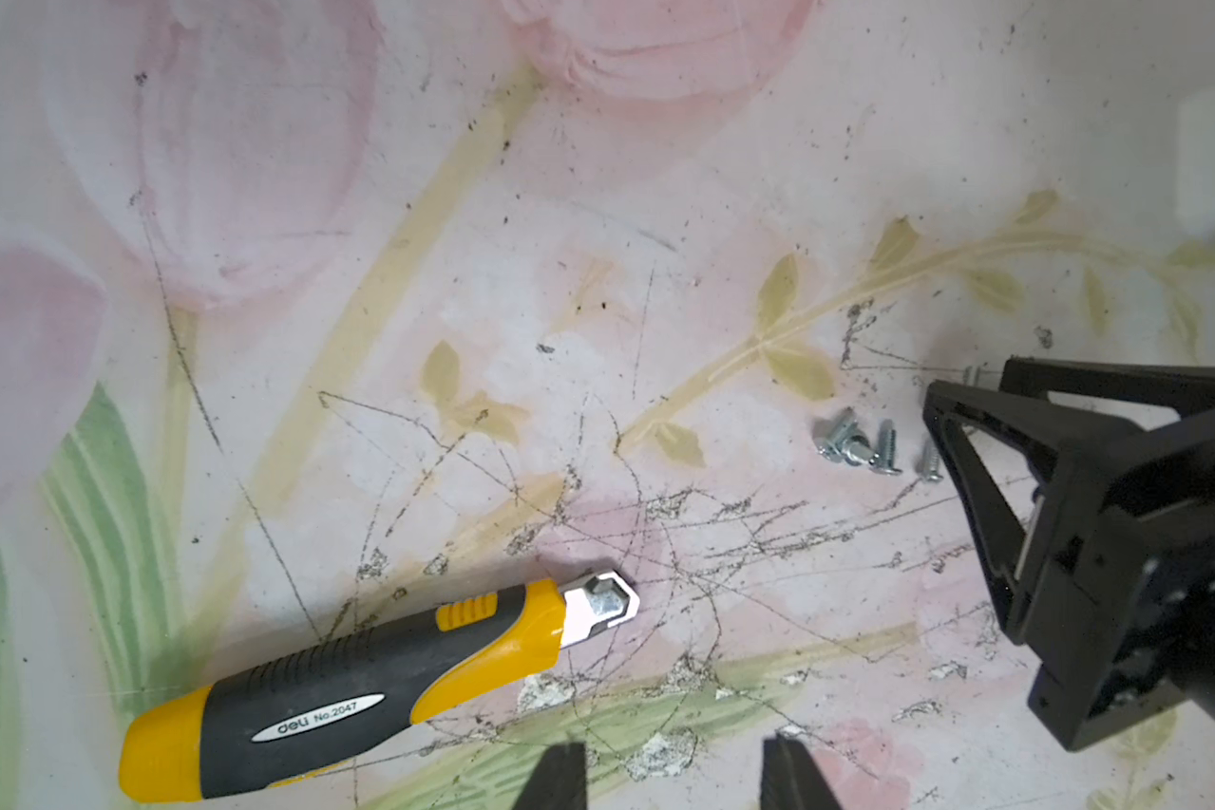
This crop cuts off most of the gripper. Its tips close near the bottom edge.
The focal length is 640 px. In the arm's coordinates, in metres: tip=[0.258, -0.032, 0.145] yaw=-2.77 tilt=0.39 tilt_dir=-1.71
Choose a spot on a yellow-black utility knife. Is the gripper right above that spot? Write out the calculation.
Yellow-black utility knife: at (315, 706)
Spot straight below the gripper: (602, 522)
Gap right in the picture: about -0.089 m
Gap up in the picture: about -0.044 m
Picture right, in the arm's axes = (cos(yaw), sin(yaw)) = (cos(-2.77), sin(-2.77)) = (-0.932, -0.363)
Picture up, in the arm's axes = (-sin(yaw), cos(yaw)) = (0.363, -0.932)
Move = gap right * picture right + gap up * picture up = -0.089 * (-0.932, -0.363) + (-0.044) * (0.363, -0.932) = (0.067, 0.073) m
New position = tip + move = (0.258, -0.032) + (0.067, 0.073) = (0.325, 0.041) m
Distance to move = sqrt(0.067^2 + 0.073^2) = 0.099 m
Lined up (within 0.02 m)? 0.099 >= 0.02, so no
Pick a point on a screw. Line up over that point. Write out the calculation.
Screw: at (885, 438)
Spot straight below the gripper: (602, 522)
Gap right in the picture: about 0.104 m
Gap up in the picture: about 0.025 m
Picture right, in the arm's axes = (cos(yaw), sin(yaw)) = (cos(-2.77), sin(-2.77)) = (-0.932, -0.363)
Picture up, in the arm's axes = (-sin(yaw), cos(yaw)) = (0.363, -0.932)
Move = gap right * picture right + gap up * picture up = 0.104 * (-0.932, -0.363) + 0.025 * (0.363, -0.932) = (-0.088, -0.061) m
New position = tip + move = (0.258, -0.032) + (-0.088, -0.061) = (0.170, -0.093) m
Distance to move = sqrt((-0.088)^2 + (-0.061)^2) = 0.107 m
Already lined up (within 0.02 m)? 0.107 >= 0.02, so no
